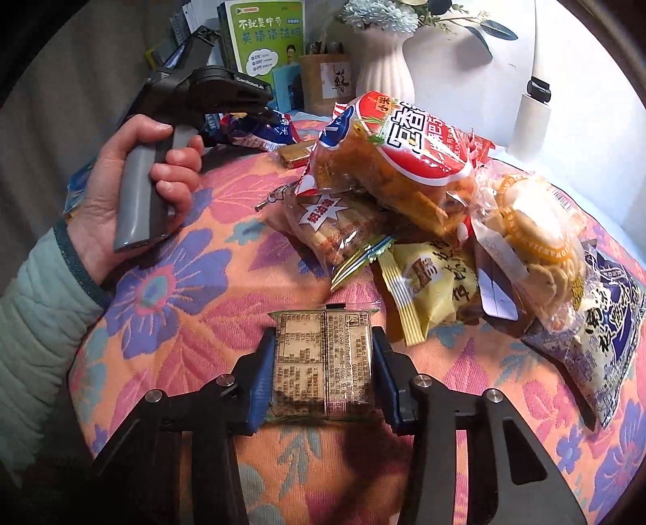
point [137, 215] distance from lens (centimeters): 12.7
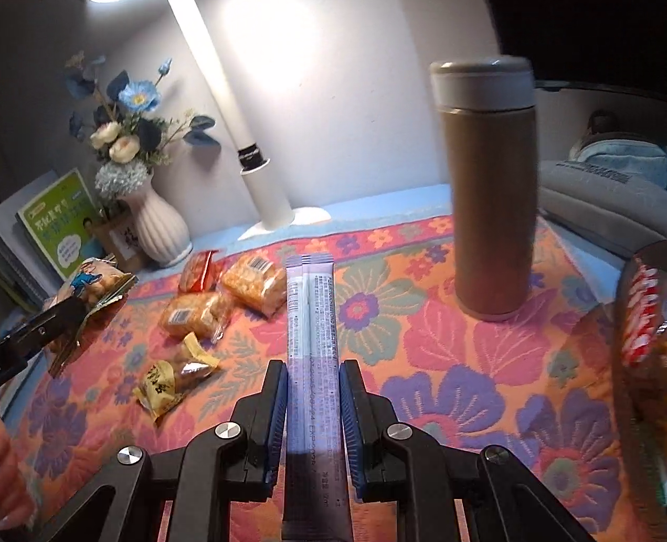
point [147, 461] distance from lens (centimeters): 5.8
